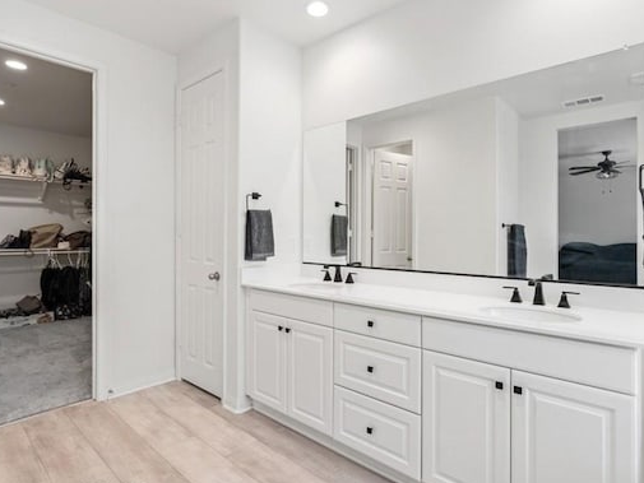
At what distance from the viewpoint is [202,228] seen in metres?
3.10

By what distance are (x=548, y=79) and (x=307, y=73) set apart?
5.79 ft

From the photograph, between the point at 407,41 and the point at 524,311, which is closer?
the point at 524,311

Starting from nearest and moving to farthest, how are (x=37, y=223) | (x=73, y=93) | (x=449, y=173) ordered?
(x=449, y=173) → (x=73, y=93) → (x=37, y=223)

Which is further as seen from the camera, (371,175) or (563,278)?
(371,175)

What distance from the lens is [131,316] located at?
10.3 ft

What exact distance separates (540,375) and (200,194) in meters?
2.53

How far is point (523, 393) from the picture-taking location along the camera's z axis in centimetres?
152

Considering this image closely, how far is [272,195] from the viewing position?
9.75ft

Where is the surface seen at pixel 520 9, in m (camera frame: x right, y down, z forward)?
(1.01, -1.18, 1.98)

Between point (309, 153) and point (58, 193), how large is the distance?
4.46 metres

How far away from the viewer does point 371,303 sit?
1.99 meters

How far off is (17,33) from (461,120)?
282 cm

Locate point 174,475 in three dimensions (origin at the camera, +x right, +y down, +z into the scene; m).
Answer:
(-0.74, 1.17, 2.08)

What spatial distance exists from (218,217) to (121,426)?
4.79 ft

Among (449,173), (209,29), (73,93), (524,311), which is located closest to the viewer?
(524,311)

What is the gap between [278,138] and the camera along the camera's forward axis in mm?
2996

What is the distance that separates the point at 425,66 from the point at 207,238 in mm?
1925

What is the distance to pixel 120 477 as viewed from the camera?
2072mm

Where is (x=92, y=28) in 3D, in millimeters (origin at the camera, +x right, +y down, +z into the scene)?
(-1634, -1522, 2880)

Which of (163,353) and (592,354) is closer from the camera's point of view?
(592,354)

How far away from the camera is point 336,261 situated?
2963mm

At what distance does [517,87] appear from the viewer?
6.70ft
